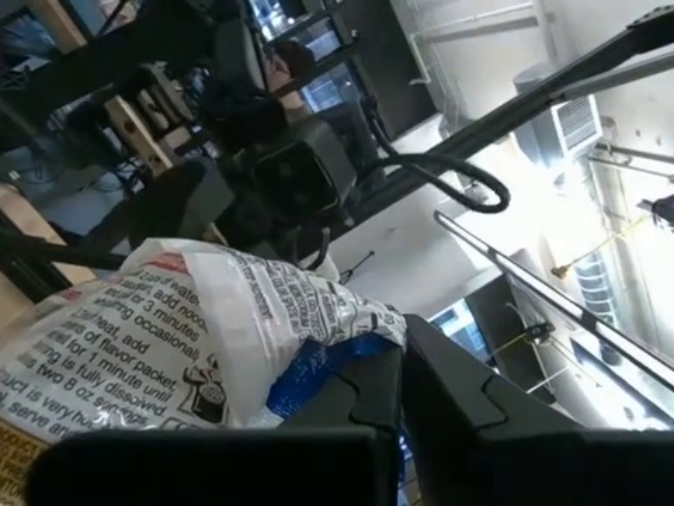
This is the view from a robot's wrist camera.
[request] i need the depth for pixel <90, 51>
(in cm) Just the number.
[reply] 54.9
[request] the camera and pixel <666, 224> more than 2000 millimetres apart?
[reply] Yes.
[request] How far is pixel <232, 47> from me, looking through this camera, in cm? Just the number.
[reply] 42.1
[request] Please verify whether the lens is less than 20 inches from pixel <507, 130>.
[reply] No.
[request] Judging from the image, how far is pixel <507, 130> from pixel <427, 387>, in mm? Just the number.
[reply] 710
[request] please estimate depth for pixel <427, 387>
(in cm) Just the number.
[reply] 7.7
